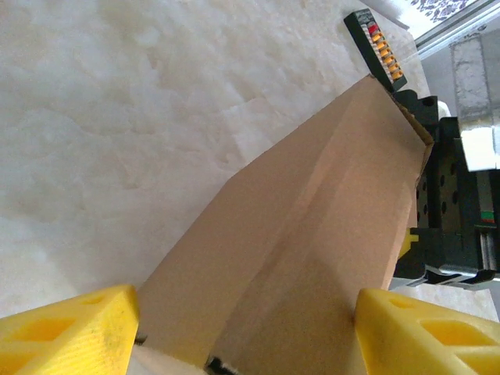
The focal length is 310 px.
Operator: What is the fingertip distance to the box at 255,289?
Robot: 0.7 cm
